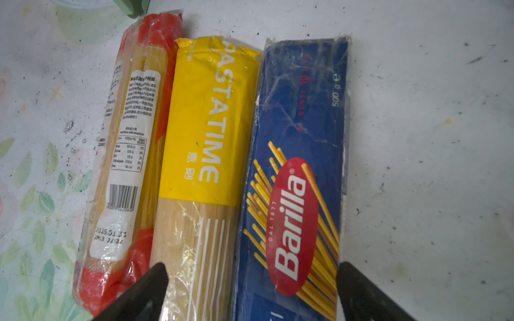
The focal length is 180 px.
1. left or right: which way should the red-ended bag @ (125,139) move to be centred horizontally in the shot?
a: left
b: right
b
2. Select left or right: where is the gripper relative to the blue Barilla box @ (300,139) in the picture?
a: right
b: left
b
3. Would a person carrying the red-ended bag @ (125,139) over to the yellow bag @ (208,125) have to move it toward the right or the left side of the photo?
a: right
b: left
a
